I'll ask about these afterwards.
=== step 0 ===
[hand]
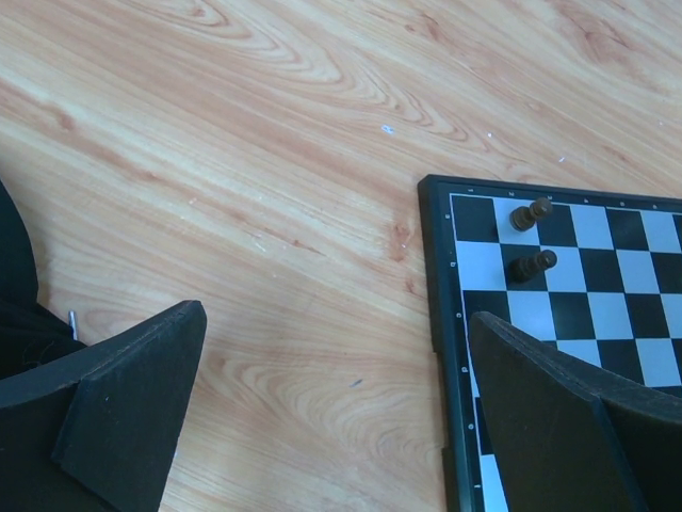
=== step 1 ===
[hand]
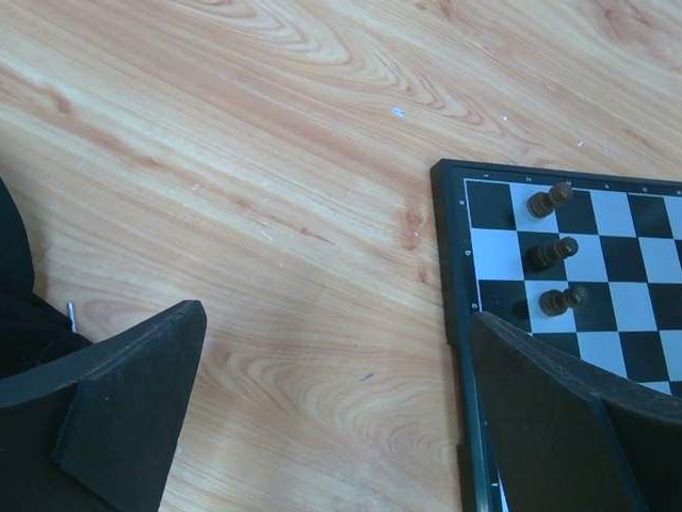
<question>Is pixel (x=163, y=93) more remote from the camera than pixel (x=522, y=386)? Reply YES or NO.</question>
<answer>YES</answer>
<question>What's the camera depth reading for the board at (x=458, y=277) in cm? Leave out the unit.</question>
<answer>26.7</answer>
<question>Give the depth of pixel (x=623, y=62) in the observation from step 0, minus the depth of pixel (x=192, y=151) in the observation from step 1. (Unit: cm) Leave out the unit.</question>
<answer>15.1</answer>
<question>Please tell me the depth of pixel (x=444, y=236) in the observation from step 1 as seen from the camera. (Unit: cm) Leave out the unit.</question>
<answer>27.8</answer>
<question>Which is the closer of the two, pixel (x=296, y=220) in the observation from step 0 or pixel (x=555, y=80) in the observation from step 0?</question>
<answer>pixel (x=296, y=220) in the observation from step 0</answer>
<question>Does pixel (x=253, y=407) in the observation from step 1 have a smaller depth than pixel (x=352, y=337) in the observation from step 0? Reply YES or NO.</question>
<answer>YES</answer>
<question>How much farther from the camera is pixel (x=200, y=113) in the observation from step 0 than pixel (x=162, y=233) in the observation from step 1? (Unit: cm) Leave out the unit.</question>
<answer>3.9</answer>
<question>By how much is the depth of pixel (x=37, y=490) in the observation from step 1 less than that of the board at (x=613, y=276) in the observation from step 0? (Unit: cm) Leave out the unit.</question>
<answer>24.9</answer>
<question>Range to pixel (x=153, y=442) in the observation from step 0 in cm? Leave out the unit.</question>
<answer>11.0</answer>
